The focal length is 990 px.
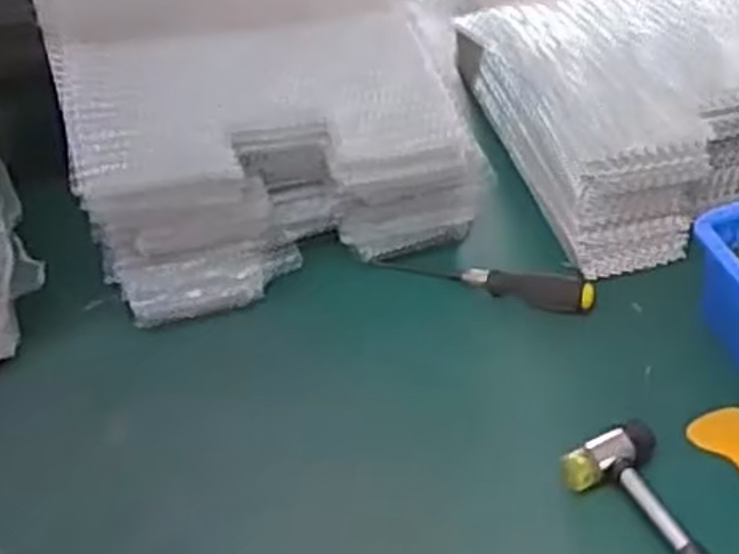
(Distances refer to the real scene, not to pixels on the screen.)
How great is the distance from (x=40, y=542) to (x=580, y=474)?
32.9cm

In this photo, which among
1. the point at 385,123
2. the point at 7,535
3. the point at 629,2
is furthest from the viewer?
the point at 629,2

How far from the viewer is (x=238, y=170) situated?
0.690 m

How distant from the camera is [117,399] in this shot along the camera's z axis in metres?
0.693

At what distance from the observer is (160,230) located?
2.242ft

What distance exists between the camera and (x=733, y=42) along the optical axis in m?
0.752

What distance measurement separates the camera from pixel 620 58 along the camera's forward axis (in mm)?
748

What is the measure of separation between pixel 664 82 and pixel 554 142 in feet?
0.309

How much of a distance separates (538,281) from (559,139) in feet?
0.347

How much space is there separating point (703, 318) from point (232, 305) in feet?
1.090

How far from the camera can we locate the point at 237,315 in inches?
29.05

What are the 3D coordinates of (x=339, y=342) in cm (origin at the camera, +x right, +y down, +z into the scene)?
(-2.0, 4.8, 73.9)

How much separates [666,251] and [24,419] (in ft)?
1.520

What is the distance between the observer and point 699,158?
689 mm

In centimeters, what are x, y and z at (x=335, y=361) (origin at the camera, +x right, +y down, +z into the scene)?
(-2.2, 6.1, 73.3)

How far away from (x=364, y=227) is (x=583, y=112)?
0.180 m

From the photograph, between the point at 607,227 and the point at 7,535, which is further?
the point at 607,227

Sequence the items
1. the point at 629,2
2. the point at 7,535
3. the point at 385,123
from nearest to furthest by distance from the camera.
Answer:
the point at 7,535
the point at 385,123
the point at 629,2

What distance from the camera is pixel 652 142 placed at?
0.676m

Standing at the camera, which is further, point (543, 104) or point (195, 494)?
point (543, 104)

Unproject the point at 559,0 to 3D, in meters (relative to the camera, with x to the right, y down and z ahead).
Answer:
(0.161, -0.233, 0.823)

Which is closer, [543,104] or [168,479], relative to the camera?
[168,479]

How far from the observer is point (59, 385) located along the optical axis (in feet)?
2.298
